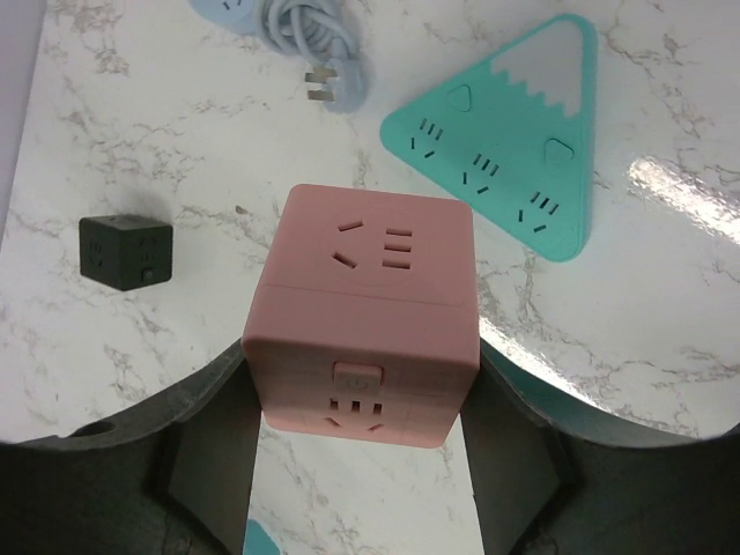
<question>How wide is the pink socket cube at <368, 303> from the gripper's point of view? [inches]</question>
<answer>I'd say 2.3 inches.</answer>
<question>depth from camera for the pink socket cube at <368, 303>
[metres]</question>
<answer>Roughly 0.114 metres from the viewpoint.</answer>
